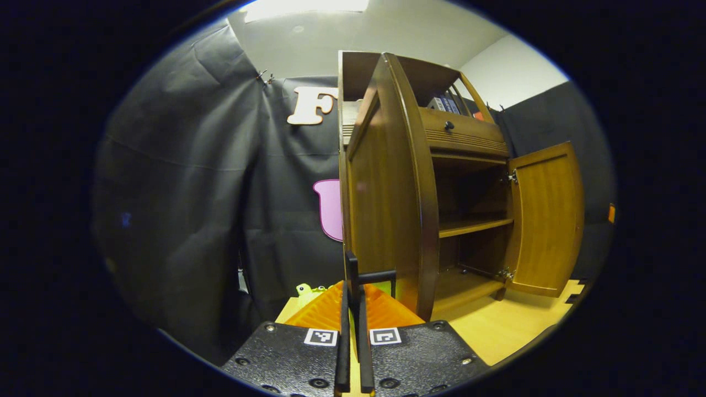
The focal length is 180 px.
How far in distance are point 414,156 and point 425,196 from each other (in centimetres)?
3.5

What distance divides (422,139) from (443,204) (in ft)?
2.37

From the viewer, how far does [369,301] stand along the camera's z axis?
101mm

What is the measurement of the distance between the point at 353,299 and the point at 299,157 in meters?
0.73

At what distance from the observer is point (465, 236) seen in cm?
68.8

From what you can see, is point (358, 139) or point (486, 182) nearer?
point (358, 139)

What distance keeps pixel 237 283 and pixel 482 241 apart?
0.99m

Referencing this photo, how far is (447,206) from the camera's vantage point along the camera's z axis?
742mm

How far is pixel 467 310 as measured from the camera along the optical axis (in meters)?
0.35

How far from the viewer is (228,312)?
35.2 cm

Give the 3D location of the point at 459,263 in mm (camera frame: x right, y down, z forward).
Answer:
(541, 356, 716)

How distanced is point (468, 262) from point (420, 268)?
0.78 meters

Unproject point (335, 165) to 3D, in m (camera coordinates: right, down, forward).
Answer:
(-0.070, -0.175, 0.743)

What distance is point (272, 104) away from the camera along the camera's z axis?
729 millimetres

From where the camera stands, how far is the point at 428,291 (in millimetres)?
109

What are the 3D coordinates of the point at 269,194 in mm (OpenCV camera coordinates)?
(-344, -31, 685)

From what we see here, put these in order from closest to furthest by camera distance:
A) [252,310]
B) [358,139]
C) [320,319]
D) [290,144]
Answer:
[320,319]
[358,139]
[252,310]
[290,144]

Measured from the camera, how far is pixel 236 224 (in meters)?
0.48

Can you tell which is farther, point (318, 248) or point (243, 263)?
point (318, 248)

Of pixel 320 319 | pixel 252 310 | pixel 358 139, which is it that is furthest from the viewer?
pixel 252 310

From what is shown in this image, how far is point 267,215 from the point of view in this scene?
659 mm

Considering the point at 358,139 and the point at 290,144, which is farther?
the point at 290,144

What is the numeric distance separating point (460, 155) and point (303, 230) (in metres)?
0.65
